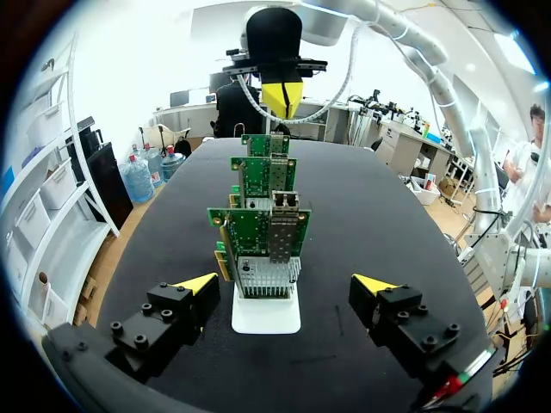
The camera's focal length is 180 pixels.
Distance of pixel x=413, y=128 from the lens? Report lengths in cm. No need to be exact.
around 213 centimeters

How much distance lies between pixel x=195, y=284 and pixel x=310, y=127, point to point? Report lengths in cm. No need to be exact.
around 303 centimeters

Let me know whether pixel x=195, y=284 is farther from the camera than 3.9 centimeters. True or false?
true

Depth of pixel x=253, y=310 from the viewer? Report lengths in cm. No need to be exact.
around 19 centimeters

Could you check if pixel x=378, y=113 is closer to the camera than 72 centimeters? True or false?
false

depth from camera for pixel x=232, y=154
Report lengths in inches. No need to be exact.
around 21 inches

